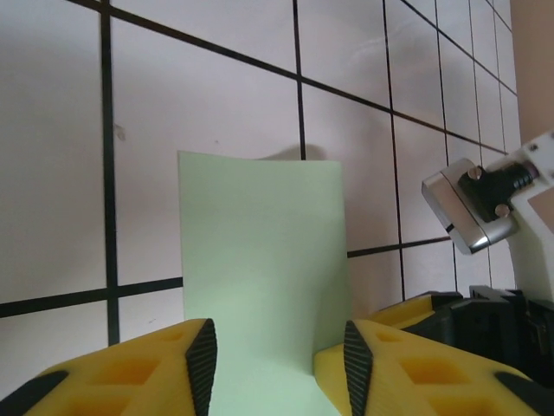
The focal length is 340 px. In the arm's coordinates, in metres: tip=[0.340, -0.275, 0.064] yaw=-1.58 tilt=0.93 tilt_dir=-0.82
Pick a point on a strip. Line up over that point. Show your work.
Strip: at (260, 243)
Spot straight below the gripper: (182, 310)
Offset right in the picture ≈ 0.039 m
Offset up in the picture ≈ 0.027 m
Picture right, in the arm's axes = (cos(yaw), sin(yaw)) = (cos(-1.58), sin(-1.58)) = (-0.009, -1.000)
Picture up, in the arm's axes = (-sin(yaw), cos(yaw)) = (1.000, -0.009)
Move = offset right × picture right + offset up × picture up = 0.039 × (-0.009, -1.000) + 0.027 × (1.000, -0.009) = (0.027, -0.039) m
Goal = tip + move = (0.340, -0.275) + (0.027, -0.039) = (0.367, -0.314) m
Length of the move = √(0.027² + (-0.039)²) = 0.047 m
Lined up before moving (within 0.02 m)? 0.047 ≥ 0.02, so no
